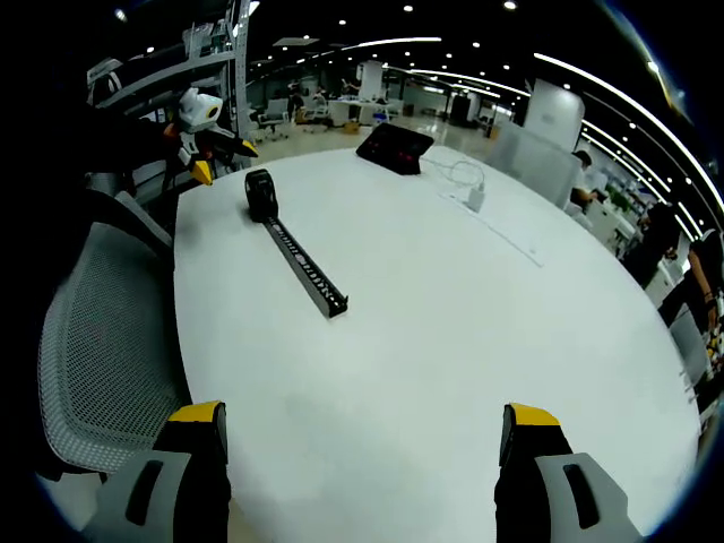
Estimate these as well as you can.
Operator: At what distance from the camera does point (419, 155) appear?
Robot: I'd say 566 mm.
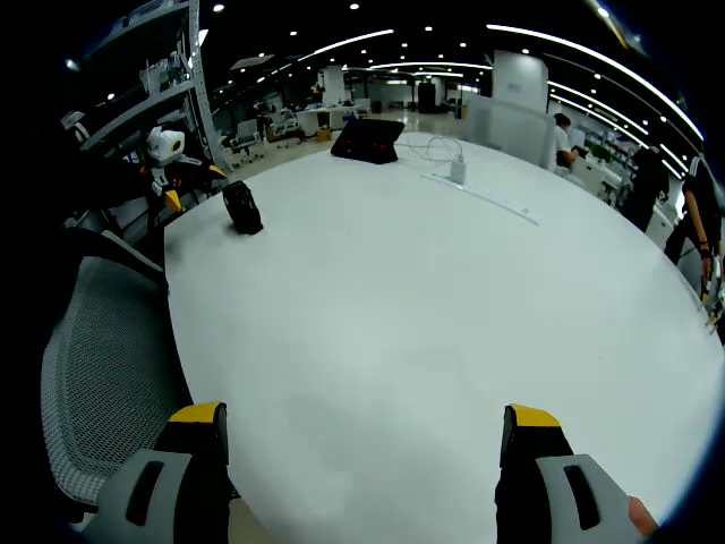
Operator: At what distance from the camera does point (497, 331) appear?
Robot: I'd say 220 mm.
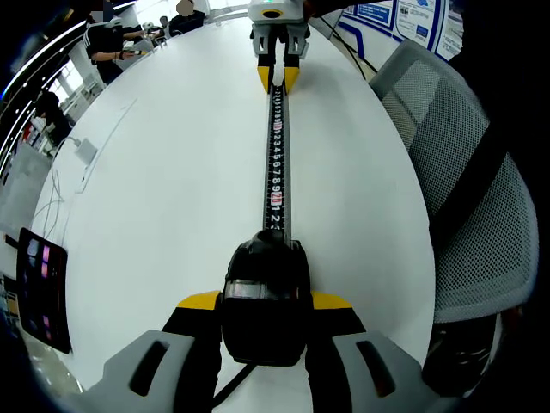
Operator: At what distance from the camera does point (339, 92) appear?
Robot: I'd say 265 mm.
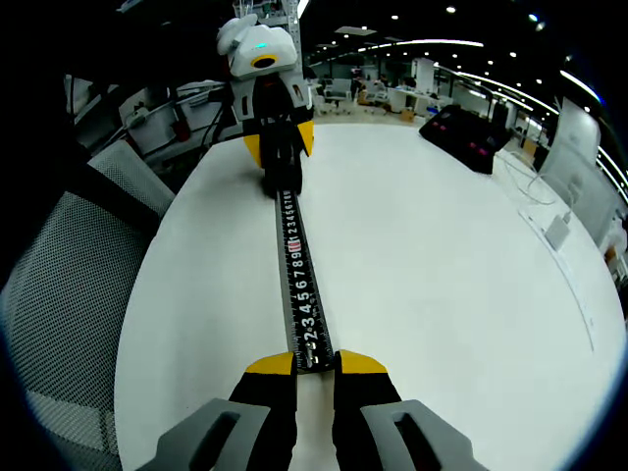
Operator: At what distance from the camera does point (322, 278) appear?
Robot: I'd say 167 mm.
